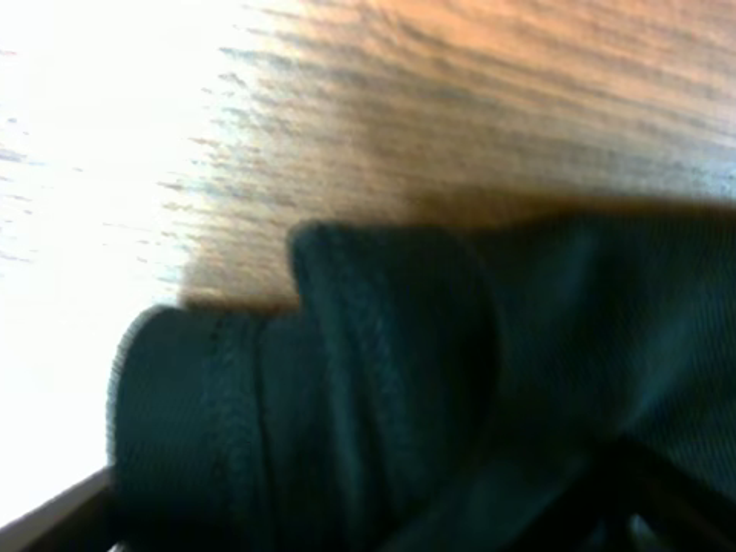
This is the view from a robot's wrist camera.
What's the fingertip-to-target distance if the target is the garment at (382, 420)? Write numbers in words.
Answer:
Two centimetres
